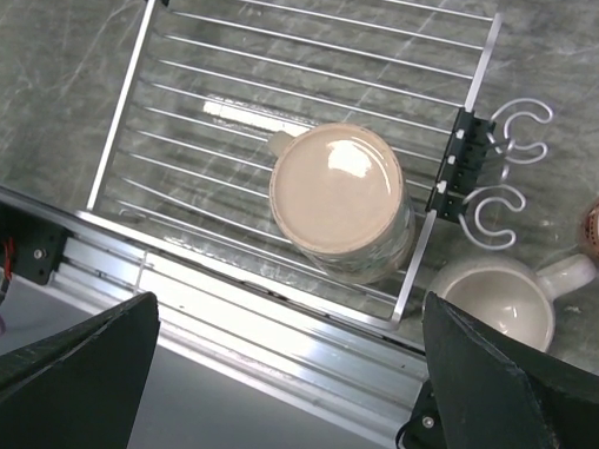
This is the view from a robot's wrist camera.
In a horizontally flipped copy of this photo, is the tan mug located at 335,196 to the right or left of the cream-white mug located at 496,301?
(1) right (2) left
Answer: 1
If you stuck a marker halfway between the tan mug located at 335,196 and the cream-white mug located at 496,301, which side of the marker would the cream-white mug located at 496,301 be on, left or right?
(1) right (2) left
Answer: 1
